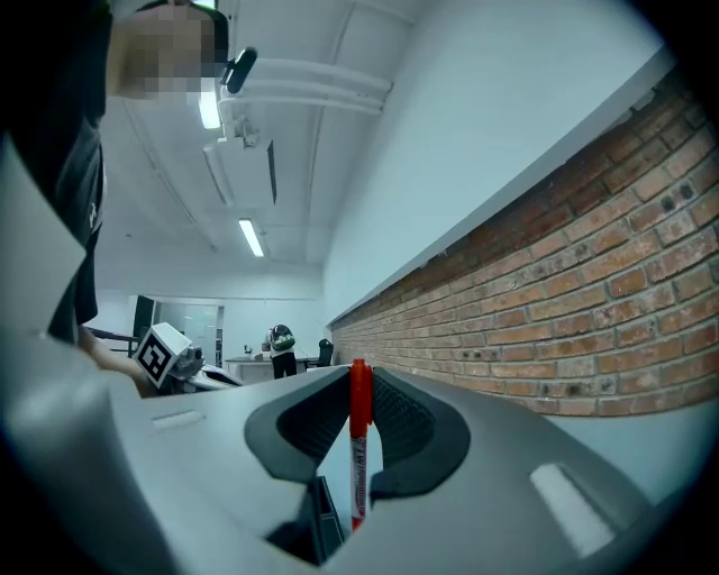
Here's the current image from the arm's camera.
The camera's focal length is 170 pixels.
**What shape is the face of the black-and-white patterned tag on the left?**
The tag's face is square.

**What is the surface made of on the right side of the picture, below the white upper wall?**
It is a wall of reddish-brown bricks.

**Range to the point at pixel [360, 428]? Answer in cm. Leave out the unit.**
10

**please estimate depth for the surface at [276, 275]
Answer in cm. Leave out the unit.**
394

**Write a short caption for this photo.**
Robotic gripper at work in a room

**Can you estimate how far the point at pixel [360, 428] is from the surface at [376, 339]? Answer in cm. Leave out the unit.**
135

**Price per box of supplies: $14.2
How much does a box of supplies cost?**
$14.2

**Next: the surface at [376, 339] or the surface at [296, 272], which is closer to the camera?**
surface at [376, 339]

